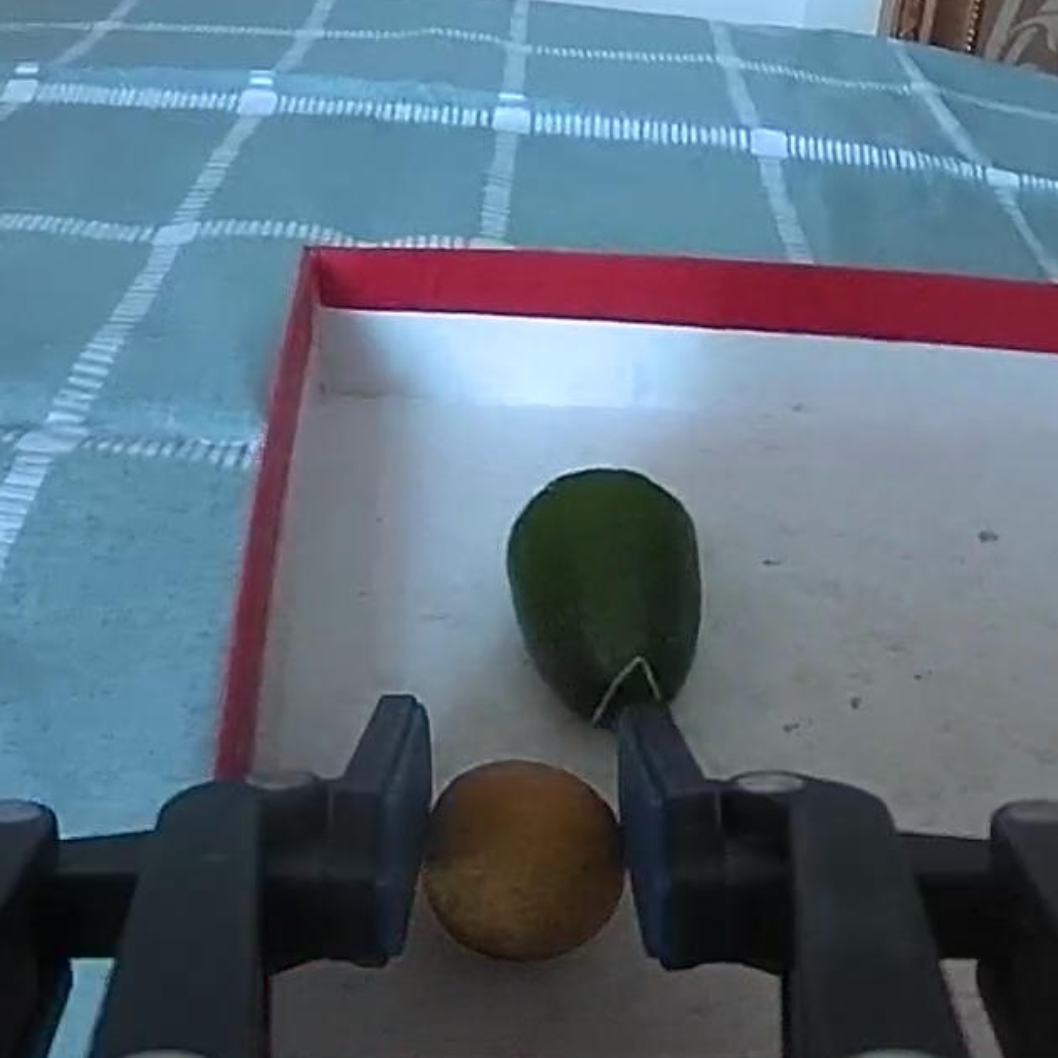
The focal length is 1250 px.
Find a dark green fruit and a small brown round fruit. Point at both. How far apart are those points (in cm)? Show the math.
Dark green fruit: at (607, 581), depth ≈ 18.5 cm
Small brown round fruit: at (523, 847), depth ≈ 13.9 cm
Offset across the image ≈ 2.8 cm
Depth offset = 18.5 − 13.9 = 4.6 cm
Straight-line distance = √(offset across the image² + depth offset²) = √(2.8² + 4.6²) = 5.4 cm
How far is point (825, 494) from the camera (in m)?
0.247
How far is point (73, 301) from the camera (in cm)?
29.4
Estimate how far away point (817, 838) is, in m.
0.093
